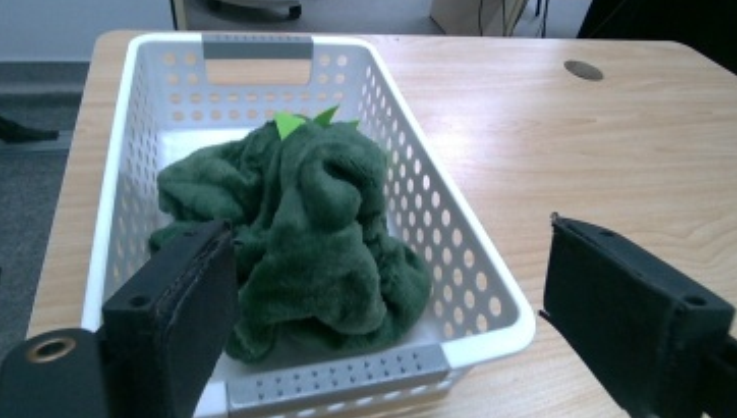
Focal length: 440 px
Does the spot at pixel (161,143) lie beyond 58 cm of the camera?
No.
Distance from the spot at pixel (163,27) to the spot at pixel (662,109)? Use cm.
It's about 132.0 cm.
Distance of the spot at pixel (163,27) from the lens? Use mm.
I'd say 1319 mm.
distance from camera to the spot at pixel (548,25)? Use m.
Roughly 1.861 m.
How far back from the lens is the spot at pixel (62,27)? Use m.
Depth: 1.219 m.
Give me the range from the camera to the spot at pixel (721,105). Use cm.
Depth: 55.6 cm.
